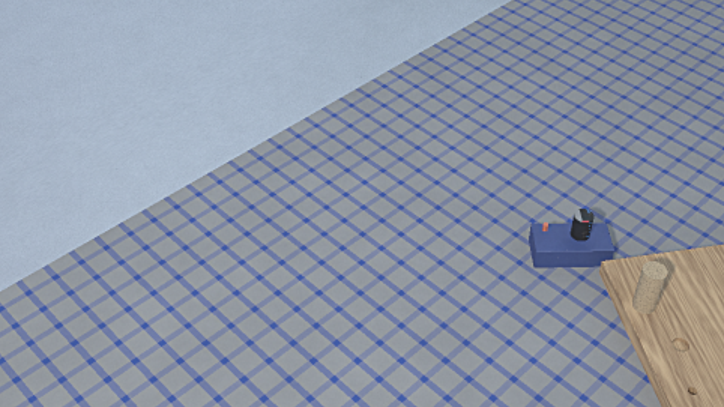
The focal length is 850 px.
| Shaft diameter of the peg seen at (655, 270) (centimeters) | 2 centimeters |
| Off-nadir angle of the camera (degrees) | 46° |
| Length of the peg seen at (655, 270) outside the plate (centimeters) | 4 centimeters |
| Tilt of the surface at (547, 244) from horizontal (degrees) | 2° |
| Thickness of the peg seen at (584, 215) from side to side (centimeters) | 2 centimeters |
